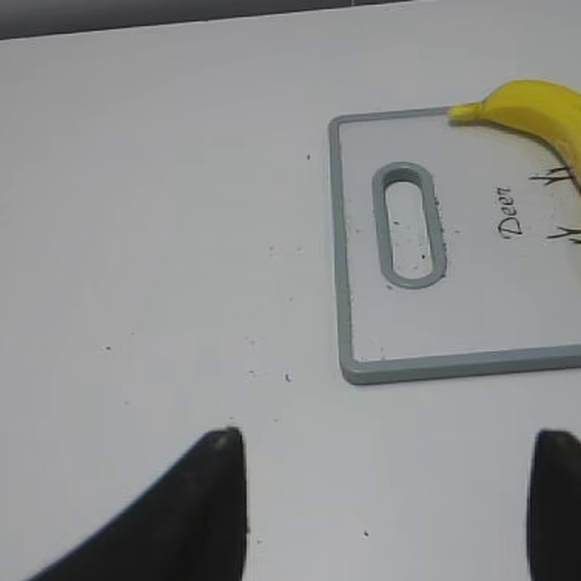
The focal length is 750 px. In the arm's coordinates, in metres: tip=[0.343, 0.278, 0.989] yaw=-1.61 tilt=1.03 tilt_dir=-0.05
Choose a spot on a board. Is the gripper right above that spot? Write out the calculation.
Board: pixel (523, 358)
Where the gripper would land: below the picture
Offset right in the picture ≈ 0.081 m
Offset up in the picture ≈ 0.172 m
Picture right, in the arm's axes = (cos(yaw), sin(yaw)) = (cos(-1.61), sin(-1.61)) = (-0.039, -0.999)
Picture up, in the arm's axes = (-sin(yaw), cos(yaw)) = (0.999, -0.039)
Move = offset right · picture right + offset up · picture up = 0.081 · (-0.039, -0.999) + 0.172 · (0.999, -0.039) = (0.169, -0.088) m
Target = tip + move = (0.343, 0.278) + (0.169, -0.088) = (0.512, 0.190) m
Length of the move = √(0.169² + (-0.088)²) = 0.191 m
Lined up (within 0.02 m)? 0.191 ≥ 0.02, so no
